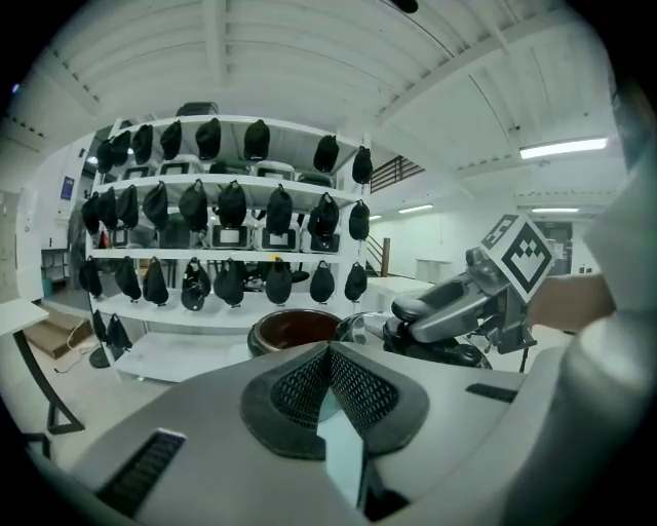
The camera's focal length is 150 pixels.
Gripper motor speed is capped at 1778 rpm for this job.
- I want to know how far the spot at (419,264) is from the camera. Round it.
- Roughly 13ft.
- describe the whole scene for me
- A wrist-style fisheye view looks over a gripper with dark textured fingers in a bright white indoor space. Ahead is a white multi-level shelving unit with rows of black bags hanging from it and cases on the shelves. A round brown-and-dark container sits just past the gripper, and another robotic gripper with a black-and-white marker is on the right.
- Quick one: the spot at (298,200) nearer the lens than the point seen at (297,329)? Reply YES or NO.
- NO.
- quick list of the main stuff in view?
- shelving unit, black bags, cases, round container, robot grippers, marker block, ceiling lights
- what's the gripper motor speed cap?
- 1778 rpm
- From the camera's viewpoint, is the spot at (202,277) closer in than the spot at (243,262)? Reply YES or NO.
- YES.
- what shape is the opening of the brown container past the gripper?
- round
